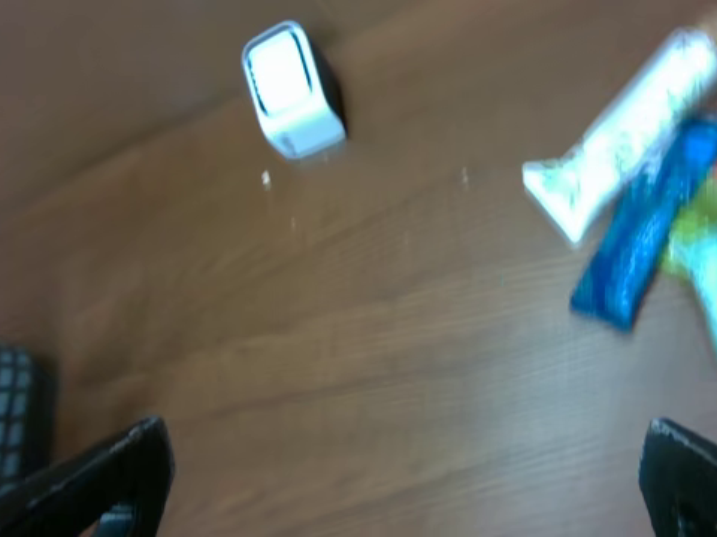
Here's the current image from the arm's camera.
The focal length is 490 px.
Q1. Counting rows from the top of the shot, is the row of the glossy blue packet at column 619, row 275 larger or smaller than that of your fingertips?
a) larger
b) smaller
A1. b

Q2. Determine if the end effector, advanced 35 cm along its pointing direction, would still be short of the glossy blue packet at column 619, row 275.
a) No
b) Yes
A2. a

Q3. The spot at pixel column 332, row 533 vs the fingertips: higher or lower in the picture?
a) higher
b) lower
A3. b

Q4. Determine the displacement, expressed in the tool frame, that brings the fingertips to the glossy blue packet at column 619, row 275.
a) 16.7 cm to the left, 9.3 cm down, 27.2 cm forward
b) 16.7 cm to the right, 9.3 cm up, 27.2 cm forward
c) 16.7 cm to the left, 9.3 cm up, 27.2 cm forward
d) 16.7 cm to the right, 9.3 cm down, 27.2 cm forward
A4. d

